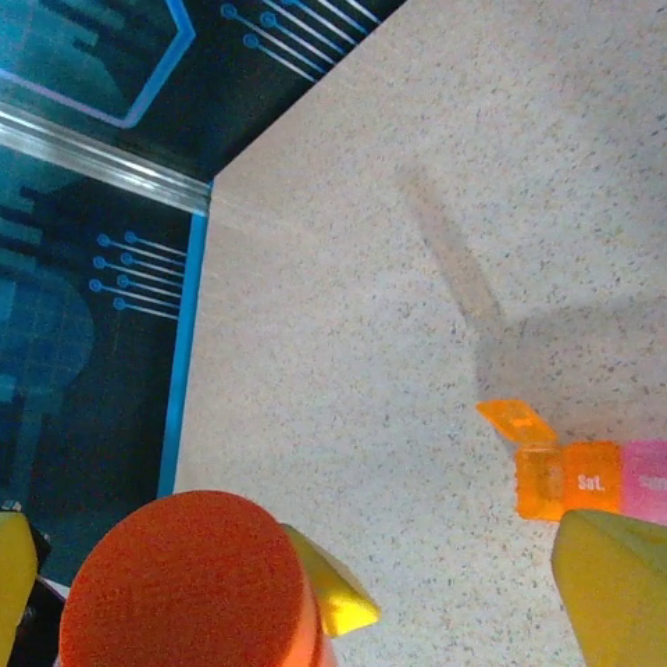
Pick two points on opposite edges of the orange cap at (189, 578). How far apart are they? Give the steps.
Physical span ≈ 4.9 cm
Opposite edges: (75, 578), (307, 578)
Apparent span = 307 − 75 = 232 px
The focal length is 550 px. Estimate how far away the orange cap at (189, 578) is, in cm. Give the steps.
Distance = focal length × physical span / apparent span = 550 × 4.9 / 232 = 11.6 cm
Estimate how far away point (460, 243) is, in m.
0.40
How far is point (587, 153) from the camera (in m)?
0.33
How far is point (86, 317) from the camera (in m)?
0.79
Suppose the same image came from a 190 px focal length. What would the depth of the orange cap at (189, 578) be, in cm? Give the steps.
Distance = focal length × physical span / apparent span = 190 × 4.9 / 232 = 4.0 cm
